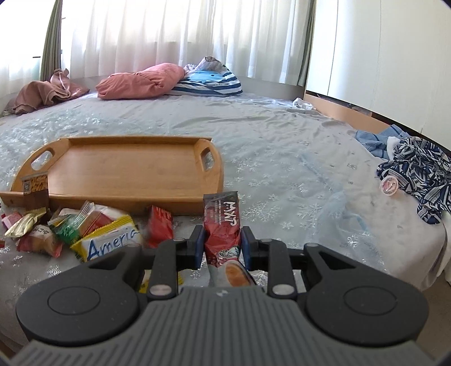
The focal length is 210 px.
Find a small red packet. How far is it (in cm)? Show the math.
Position in the image: (159, 228)
Edge pixels: (146, 225), (173, 232)
Apparent size = sqrt((173 - 146)^2 + (232 - 225)^2) = 28 px
Real size ≈ 2.8 cm
Depth = focal length * real size / apparent size = 210 * 2.8 / 28 = 21.0 cm
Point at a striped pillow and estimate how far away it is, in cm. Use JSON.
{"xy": [211, 83], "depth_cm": 129.3}
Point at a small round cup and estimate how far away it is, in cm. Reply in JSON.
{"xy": [388, 185], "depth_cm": 37.1}
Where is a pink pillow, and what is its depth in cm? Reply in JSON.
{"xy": [141, 83], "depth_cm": 103.6}
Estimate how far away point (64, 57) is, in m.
1.22
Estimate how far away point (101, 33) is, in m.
1.22
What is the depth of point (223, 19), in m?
1.35
